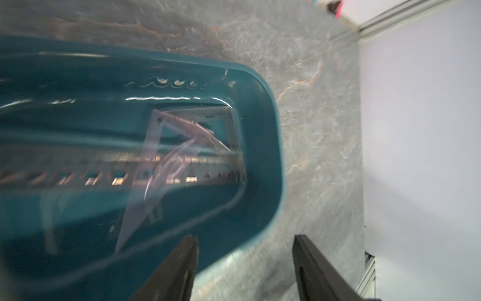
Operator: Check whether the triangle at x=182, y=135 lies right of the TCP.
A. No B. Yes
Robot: A
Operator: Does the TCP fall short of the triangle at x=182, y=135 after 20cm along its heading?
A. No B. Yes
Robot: A
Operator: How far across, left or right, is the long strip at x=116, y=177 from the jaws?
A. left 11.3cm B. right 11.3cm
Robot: A
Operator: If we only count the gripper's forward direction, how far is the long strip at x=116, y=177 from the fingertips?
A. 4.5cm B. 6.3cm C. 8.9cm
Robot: B
